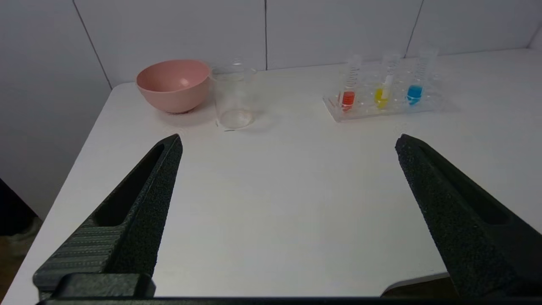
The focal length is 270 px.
Q1. Which sits in front relative to the camera, the spot at (110, 184) or the spot at (80, 100)?
A1. the spot at (110, 184)

Q2. Which object has the greater depth, the spot at (452, 26) or the spot at (193, 235)?
A2. the spot at (452, 26)

Q3. Which one is deeper in the image, the spot at (183, 121) or the spot at (30, 225)?
A3. the spot at (30, 225)

